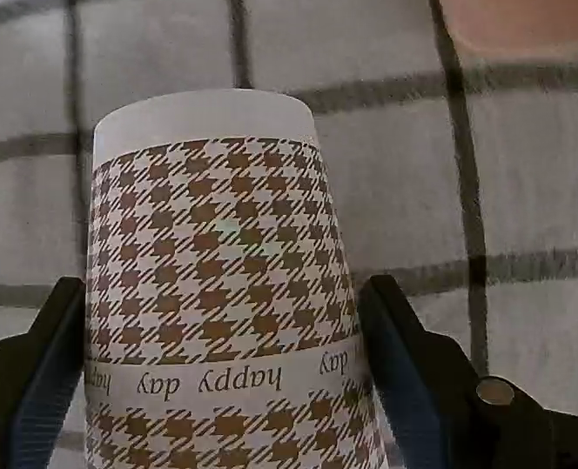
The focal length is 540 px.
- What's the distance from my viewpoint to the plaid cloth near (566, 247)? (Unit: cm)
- 13.9 centimeters
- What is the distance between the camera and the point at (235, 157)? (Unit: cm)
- 9.8 centimeters
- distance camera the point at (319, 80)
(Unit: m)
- 0.151 meters
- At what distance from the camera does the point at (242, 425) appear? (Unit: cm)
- 8.5 centimeters
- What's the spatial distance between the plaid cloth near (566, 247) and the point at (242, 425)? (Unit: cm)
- 10.5 centimeters
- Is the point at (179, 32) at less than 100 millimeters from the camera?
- Nope
